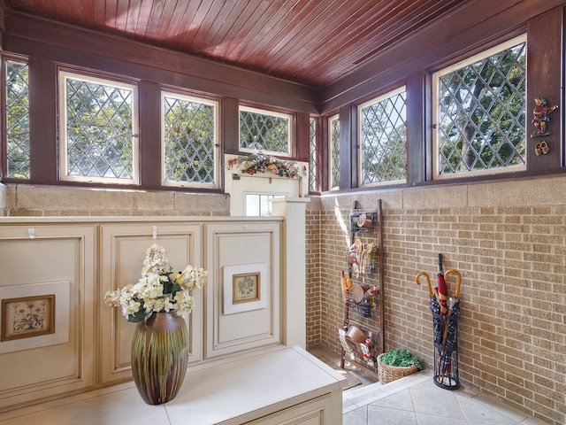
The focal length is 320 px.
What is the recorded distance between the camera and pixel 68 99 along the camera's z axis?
2891 mm

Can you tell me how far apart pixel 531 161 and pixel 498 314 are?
1123 millimetres

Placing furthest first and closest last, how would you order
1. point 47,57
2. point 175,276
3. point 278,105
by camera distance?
point 278,105, point 47,57, point 175,276

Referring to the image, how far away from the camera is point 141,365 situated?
1.25 metres

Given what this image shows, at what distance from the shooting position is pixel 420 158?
2.96 metres

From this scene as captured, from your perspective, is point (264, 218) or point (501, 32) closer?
point (264, 218)

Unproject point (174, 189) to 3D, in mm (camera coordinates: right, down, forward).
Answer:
(-1124, -243, 3283)

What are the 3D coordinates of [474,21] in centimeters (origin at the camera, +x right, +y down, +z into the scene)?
(152, -151, 251)

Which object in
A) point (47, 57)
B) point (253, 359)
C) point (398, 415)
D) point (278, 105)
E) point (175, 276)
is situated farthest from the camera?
point (278, 105)

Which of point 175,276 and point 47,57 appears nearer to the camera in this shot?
point 175,276

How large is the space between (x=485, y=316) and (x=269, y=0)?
297 cm

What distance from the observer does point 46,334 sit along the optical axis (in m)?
1.29

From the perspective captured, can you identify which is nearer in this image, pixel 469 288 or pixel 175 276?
pixel 175 276

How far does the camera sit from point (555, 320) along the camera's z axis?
2.03 m

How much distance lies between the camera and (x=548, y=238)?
2.07m

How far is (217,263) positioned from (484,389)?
2.27 meters

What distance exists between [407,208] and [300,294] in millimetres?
1691

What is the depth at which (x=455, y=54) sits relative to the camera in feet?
8.79

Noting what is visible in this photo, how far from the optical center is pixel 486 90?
251 cm

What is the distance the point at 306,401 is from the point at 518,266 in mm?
1820

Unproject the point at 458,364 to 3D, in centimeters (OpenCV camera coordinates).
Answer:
(144, 124, 260)

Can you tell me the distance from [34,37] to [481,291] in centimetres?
422

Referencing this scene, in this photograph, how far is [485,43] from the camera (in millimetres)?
2475
